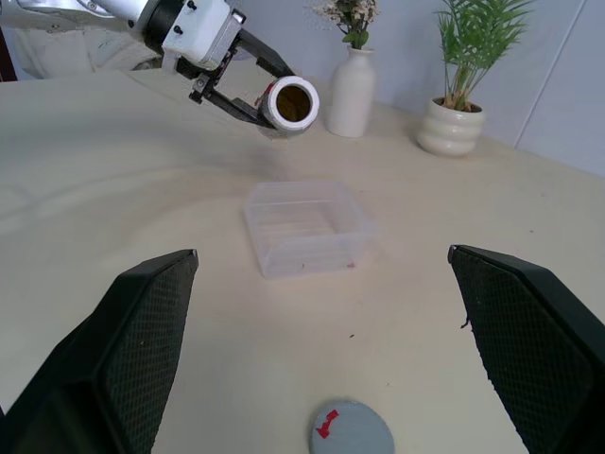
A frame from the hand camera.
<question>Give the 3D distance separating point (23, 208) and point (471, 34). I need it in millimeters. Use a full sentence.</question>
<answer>Measured in 3D, the distance from point (23, 208) to point (471, 34) is 642 millimeters.</answer>
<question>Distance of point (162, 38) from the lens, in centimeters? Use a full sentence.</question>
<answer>Point (162, 38) lies at roughly 31.5 centimeters from the camera.</answer>
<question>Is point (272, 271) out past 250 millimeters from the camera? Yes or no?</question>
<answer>yes</answer>
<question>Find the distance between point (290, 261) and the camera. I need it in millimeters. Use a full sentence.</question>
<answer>Along the camera's viewing axis, point (290, 261) is 345 millimeters out.</answer>
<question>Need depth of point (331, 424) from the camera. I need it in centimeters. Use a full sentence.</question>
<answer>The camera sees point (331, 424) at a depth of 23.2 centimeters.</answer>
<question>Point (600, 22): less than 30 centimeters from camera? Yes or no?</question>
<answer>no</answer>
